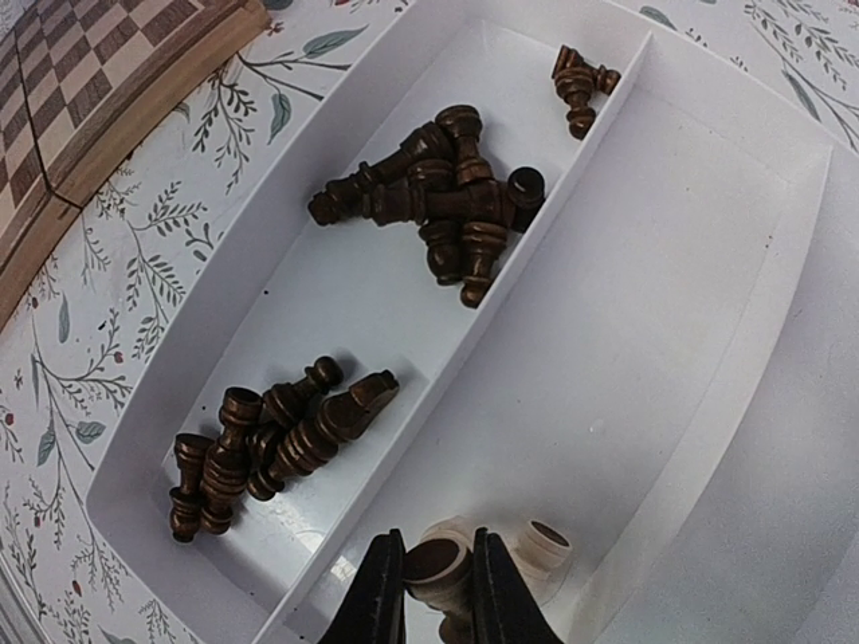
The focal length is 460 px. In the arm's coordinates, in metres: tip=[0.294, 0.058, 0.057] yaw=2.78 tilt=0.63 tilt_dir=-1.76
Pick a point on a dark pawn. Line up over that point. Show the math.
Dark pawn: pixel (189, 448)
Spot straight below the gripper: (456, 505)
Gap right in the picture ≈ -0.092 m
Gap up in the picture ≈ 0.018 m
Picture right, in the arm's axes = (cos(yaw), sin(yaw)) = (cos(2.78), sin(2.78)) = (-0.935, 0.354)
Picture up, in the arm's axes = (-sin(yaw), cos(yaw)) = (-0.354, -0.935)
Move = gap right × picture right + gap up × picture up = -0.092 × (-0.935, 0.354) + 0.018 × (-0.354, -0.935) = (0.080, -0.049) m
Target = tip + move = (0.294, 0.058) + (0.080, -0.049) = (0.374, 0.009) m
Length of the move = √(0.080² + (-0.049)²) = 0.094 m
Lined up already (within 0.02 m)? 0.094 ≥ 0.02, so no
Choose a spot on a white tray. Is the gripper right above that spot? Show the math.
White tray: pixel (597, 403)
Spot straight below the gripper: (456, 505)
Gap right in the picture ≈ 0.048 m
Gap up in the picture ≈ 0.032 m
Picture right, in the arm's axes = (cos(yaw), sin(yaw)) = (cos(2.78), sin(2.78)) = (-0.935, 0.354)
Picture up, in the arm's axes = (-sin(yaw), cos(yaw)) = (-0.354, -0.935)
Move = gap right × picture right + gap up × picture up = 0.048 × (-0.935, 0.354) + 0.032 × (-0.354, -0.935) = (-0.056, -0.013) m
Target = tip + move = (0.294, 0.058) + (-0.056, -0.013) = (0.238, 0.045) m
Length of the move = √((-0.056)² + (-0.013)²) = 0.057 m
Lined up (within 0.02 m)? 0.057 ≥ 0.02, so no
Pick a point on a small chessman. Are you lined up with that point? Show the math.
Small chessman: pixel (273, 442)
Spot straight below the gripper: (456, 505)
Gap right in the picture ≈ -0.058 m
Gap up in the picture ≈ 0.022 m
Picture right, in the arm's axes = (cos(yaw), sin(yaw)) = (cos(2.78), sin(2.78)) = (-0.935, 0.354)
Picture up, in the arm's axes = (-sin(yaw), cos(yaw)) = (-0.354, -0.935)
Move = gap right × picture right + gap up × picture up = -0.058 × (-0.935, 0.354) + 0.022 × (-0.354, -0.935) = (0.046, -0.041) m
Target = tip + move = (0.294, 0.058) + (0.046, -0.041) = (0.340, 0.017) m
Length of the move = √(0.046² + (-0.041)²) = 0.062 m
Lined up (within 0.02 m)? 0.062 ≥ 0.02, so no
